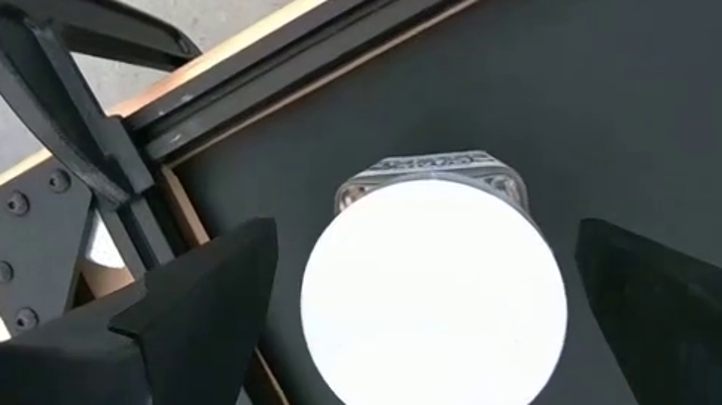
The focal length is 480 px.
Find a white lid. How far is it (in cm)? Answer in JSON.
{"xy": [435, 298], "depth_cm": 7.9}
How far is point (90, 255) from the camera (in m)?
0.183
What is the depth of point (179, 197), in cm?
19.0
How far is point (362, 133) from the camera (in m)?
0.182
